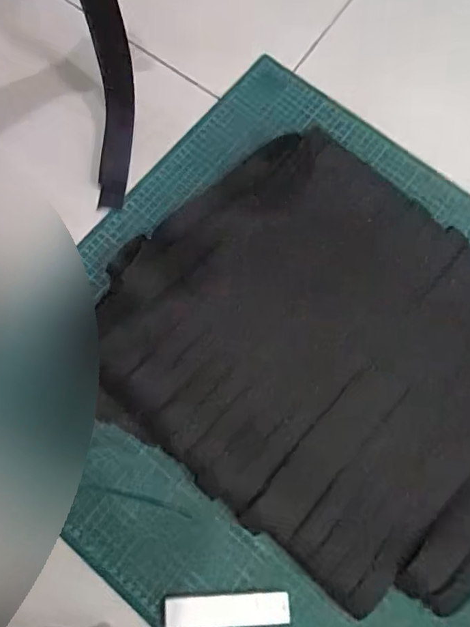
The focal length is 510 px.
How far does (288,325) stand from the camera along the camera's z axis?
592 millimetres

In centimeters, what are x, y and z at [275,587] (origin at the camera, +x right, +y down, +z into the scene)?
(3.7, 26.1, 54.6)

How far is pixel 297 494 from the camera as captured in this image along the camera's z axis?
1.868 feet

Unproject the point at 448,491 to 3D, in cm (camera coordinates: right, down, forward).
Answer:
(21.8, 18.0, 58.8)

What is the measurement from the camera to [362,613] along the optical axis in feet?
1.796

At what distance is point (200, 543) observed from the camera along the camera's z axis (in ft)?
1.796

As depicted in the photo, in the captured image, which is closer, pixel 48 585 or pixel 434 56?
pixel 48 585

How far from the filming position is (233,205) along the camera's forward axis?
618 mm

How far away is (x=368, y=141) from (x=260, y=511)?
0.467 metres

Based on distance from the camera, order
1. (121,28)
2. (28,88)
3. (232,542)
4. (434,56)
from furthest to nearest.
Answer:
(434,56) > (28,88) > (232,542) > (121,28)

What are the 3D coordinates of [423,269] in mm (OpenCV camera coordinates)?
(215, -53, 615)

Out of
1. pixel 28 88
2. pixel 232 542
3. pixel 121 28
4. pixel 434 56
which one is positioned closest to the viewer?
pixel 121 28

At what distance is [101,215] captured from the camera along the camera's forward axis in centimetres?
60.4

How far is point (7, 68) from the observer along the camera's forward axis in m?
0.624

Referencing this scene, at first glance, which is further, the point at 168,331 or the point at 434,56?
the point at 434,56

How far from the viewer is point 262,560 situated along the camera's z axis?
21.71 inches

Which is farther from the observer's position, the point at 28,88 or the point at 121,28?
the point at 28,88

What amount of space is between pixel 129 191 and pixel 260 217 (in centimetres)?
16.4

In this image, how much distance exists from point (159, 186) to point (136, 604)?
0.442m

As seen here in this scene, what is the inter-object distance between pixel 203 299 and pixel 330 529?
267 mm

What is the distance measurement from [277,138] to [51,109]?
0.976 ft

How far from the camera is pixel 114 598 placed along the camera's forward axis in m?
0.528

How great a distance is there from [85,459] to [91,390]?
6.9 centimetres
